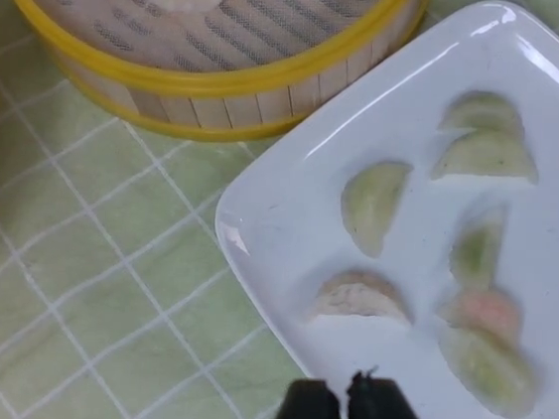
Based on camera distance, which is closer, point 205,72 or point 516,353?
point 516,353

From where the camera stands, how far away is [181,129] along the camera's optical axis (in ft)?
1.694

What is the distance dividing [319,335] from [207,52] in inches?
6.79

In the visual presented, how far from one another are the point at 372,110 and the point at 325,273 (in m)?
0.101

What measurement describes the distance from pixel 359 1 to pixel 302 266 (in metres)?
0.157

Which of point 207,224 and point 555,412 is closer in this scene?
point 555,412

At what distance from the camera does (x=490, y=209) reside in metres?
0.498

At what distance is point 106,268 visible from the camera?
50.6 cm

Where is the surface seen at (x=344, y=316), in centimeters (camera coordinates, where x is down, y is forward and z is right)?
(5.8, 48.2, 3.5)

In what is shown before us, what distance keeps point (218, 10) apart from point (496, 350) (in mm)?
247

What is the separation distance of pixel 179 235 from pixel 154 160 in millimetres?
49

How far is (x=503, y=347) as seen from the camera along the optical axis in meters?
0.459

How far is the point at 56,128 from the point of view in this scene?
53.7cm

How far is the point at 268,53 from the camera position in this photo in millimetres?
512

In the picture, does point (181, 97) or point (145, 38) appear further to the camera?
point (145, 38)

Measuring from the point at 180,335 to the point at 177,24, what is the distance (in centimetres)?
17.7

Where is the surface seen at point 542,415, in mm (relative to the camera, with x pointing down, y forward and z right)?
(107, 460, 137)

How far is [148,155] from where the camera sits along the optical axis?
0.528 metres

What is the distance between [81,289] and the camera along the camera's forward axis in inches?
19.80

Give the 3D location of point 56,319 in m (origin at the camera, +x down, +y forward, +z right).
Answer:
(0.060, 0.498, -0.122)

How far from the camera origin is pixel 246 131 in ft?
1.686
